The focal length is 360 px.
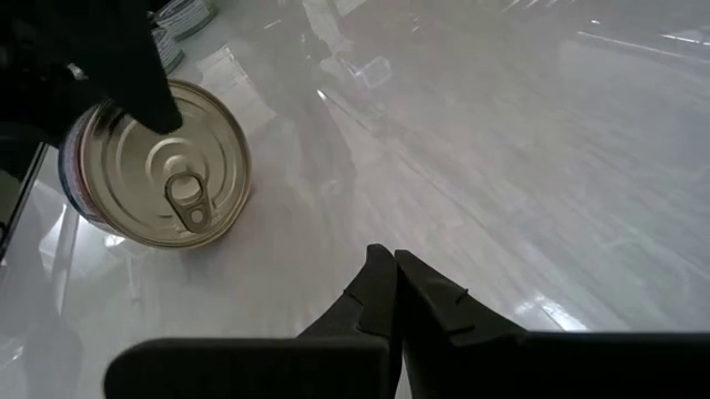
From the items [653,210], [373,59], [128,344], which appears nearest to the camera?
[653,210]

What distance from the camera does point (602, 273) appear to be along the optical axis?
116 millimetres

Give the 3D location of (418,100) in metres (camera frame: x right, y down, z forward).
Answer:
(0.034, -0.059, 0.209)

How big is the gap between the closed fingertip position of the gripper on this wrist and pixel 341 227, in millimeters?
67

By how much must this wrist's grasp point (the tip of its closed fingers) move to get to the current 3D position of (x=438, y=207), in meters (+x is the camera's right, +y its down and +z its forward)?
(0.024, -0.015, 0.048)

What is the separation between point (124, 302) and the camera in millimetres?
205

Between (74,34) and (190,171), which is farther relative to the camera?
(190,171)

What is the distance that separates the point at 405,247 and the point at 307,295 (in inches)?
1.88

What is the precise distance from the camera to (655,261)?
11.2cm

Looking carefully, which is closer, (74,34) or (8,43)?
(74,34)

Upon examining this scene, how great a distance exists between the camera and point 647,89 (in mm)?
151

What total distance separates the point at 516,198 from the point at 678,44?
10.6cm

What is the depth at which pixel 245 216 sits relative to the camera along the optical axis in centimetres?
20.8

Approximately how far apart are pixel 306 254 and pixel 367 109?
0.104 meters

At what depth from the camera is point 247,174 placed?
206 mm

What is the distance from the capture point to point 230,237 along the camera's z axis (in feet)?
0.661

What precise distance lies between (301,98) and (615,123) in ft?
0.651

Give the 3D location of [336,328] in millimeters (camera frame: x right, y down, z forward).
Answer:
(-4, 22, 60)

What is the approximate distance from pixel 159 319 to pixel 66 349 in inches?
2.67

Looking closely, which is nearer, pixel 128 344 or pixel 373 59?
pixel 128 344

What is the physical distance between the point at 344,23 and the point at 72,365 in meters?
0.314

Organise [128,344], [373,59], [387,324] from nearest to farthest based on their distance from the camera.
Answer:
1. [387,324]
2. [128,344]
3. [373,59]

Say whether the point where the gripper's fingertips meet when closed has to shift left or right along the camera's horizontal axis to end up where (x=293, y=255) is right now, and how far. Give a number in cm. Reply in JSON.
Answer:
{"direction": "left", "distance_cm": 4.3}

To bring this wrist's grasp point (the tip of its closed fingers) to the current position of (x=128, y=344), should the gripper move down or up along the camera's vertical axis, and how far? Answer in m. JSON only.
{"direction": "down", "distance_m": 0.056}

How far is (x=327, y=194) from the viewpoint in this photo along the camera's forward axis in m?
0.191

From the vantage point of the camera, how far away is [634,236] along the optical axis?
0.389ft

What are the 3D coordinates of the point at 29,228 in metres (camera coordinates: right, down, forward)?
(-0.300, 0.025, 0.320)
